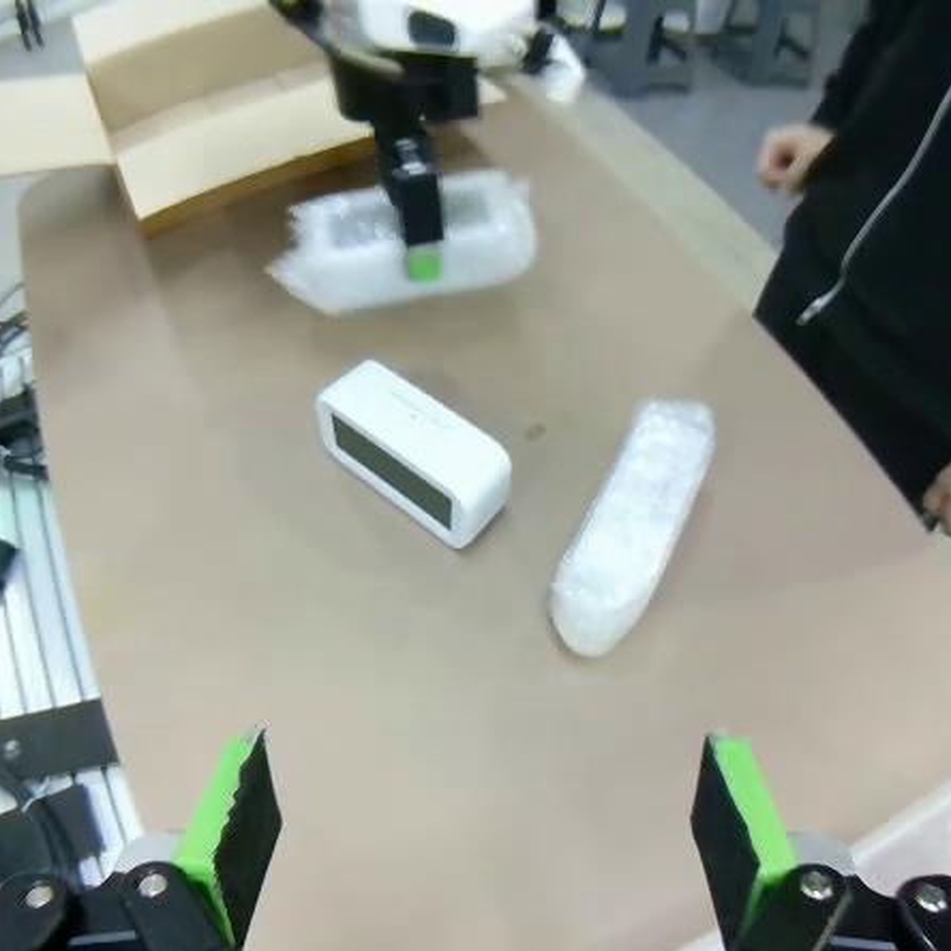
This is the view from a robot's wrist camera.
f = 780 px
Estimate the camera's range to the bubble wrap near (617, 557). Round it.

Close to 43 centimeters.

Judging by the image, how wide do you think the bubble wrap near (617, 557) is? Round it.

Probably around 5 centimeters.

